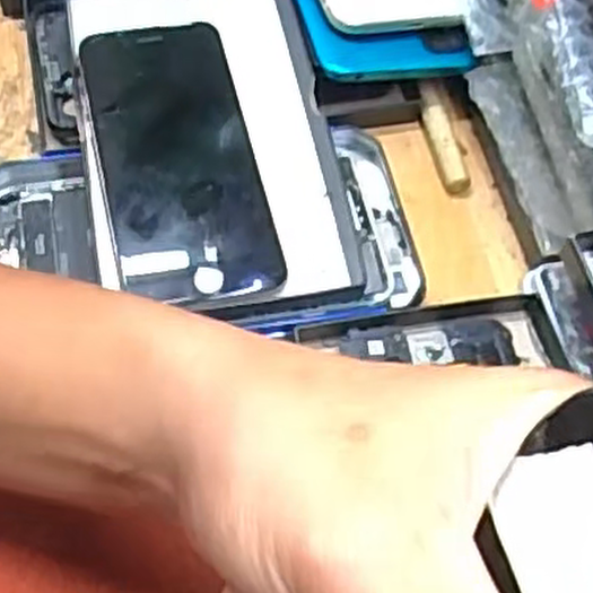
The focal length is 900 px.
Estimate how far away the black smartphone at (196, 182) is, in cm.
38.0
